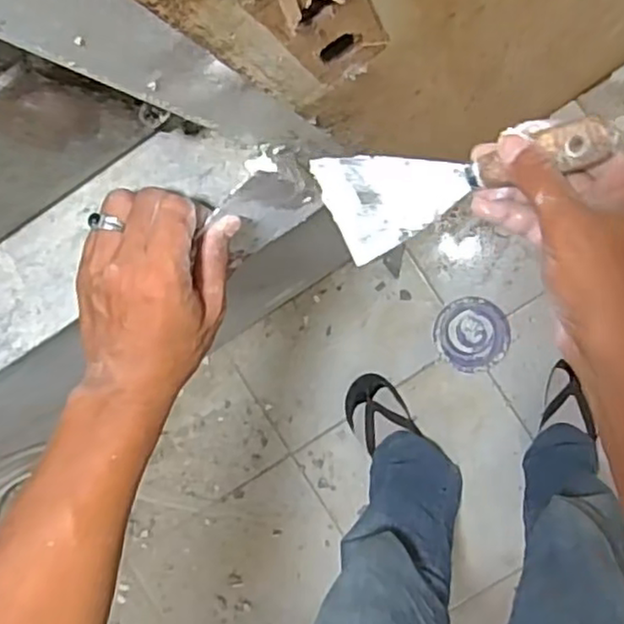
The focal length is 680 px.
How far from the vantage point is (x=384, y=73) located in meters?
0.394

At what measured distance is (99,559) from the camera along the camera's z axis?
1.272 ft

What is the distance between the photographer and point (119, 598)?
4.831ft

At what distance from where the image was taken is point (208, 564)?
1.419 metres

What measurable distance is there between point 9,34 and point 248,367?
1.166 m

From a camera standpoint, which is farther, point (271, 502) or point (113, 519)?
point (271, 502)

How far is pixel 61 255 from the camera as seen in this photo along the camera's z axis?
0.483m

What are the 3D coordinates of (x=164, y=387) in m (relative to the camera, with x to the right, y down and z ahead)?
(-0.087, 0.044, 0.429)

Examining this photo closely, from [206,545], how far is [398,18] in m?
1.273

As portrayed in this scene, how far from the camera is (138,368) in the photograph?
417 millimetres

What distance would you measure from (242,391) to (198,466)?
176 mm

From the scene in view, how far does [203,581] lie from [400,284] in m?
0.708

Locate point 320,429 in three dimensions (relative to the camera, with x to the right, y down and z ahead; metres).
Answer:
(0.021, 0.222, 1.337)

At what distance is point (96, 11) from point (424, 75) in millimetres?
277

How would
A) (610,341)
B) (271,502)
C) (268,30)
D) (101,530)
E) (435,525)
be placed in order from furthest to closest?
(271,502) > (435,525) > (101,530) > (610,341) > (268,30)

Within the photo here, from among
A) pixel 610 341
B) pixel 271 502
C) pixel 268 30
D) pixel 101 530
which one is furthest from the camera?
pixel 271 502

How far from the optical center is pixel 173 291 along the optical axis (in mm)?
401

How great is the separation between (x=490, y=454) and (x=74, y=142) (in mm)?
1034

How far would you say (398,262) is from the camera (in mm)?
1274

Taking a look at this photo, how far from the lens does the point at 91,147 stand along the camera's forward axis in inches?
16.47

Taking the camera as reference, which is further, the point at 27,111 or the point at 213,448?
the point at 213,448

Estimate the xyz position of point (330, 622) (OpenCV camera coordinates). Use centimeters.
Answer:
(2.1, 29.8, 68.5)

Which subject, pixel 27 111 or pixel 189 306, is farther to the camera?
pixel 189 306
